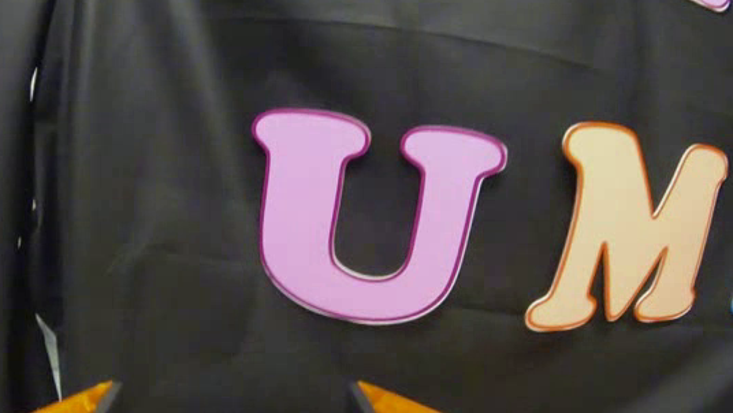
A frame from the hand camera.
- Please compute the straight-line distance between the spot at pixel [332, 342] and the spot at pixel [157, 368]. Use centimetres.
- Approx. 23.3 cm
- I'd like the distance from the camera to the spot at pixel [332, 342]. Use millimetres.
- Approx. 525 mm
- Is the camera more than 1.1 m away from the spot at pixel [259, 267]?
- No
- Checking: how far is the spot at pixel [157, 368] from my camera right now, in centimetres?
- Approx. 48.8 cm
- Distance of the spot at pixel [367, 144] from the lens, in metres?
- Approx. 0.498 m
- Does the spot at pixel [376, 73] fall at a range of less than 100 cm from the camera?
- Yes
